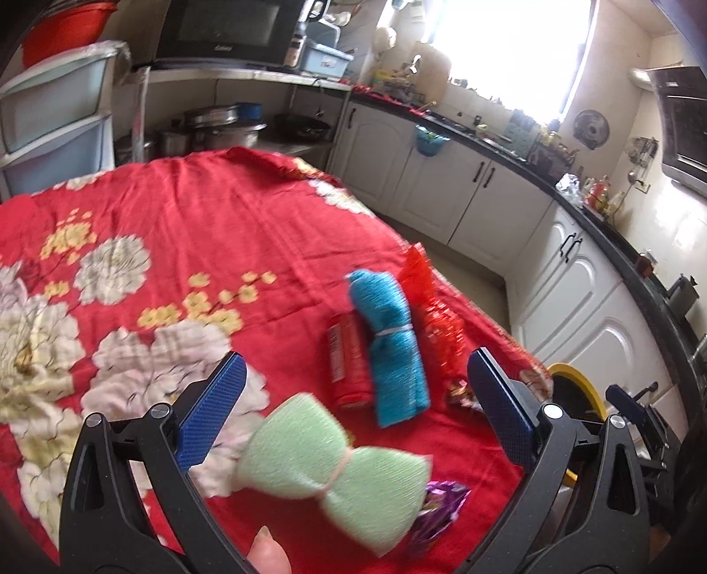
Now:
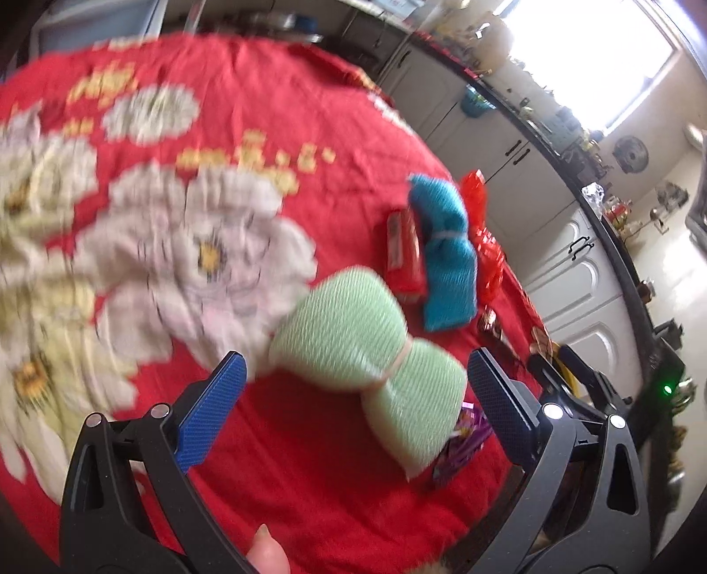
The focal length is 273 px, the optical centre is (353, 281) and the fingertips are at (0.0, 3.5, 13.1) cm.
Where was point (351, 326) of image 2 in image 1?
[290, 451]
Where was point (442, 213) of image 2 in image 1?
[377, 311]
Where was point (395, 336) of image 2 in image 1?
[333, 450]
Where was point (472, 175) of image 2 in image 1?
[411, 250]
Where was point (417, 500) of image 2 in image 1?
[396, 568]
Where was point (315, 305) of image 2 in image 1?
[260, 438]
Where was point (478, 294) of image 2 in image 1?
[430, 379]
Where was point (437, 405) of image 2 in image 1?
[388, 500]
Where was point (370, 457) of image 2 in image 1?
[340, 543]
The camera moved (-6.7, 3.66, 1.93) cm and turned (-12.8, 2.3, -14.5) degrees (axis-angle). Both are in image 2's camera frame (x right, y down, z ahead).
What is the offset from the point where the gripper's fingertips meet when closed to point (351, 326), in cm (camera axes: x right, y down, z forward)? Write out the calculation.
In image 1: (290, 451)
Lens distortion: too large to triangulate
Estimated depth: about 14.3 cm
Right of the camera = (x - centre x) * depth / focal length = (351 - 353) * 14.3 / 273 = -0.1 cm
Down from the camera = (y - centre y) * depth / focal length = (326 - 281) * 14.3 / 273 = 2.4 cm
From the fingertips = (right, down, depth) - fingertips = (-0.1, 2.4, 14.3) - (0.0, 3.5, 13.1) = (-0.1, -1.1, 1.2) cm
Would the fingertips close on that exact spot? maybe
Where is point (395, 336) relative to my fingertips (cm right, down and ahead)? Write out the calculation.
In image 1: (333, 450)
Lens distortion: too large to triangulate
Estimated depth: about 15.4 cm
Right of the camera = (x - centre x) * depth / focal length = (395 - 353) * 15.4 / 273 = 2.4 cm
Down from the camera = (y - centre y) * depth / focal length = (336 - 281) * 15.4 / 273 = 3.1 cm
From the fingertips = (right, down, depth) - fingertips = (2.4, 3.1, 15.4) - (0.0, 3.5, 13.1) = (2.4, -0.4, 2.3) cm
Would the fingertips close on that exact spot? no
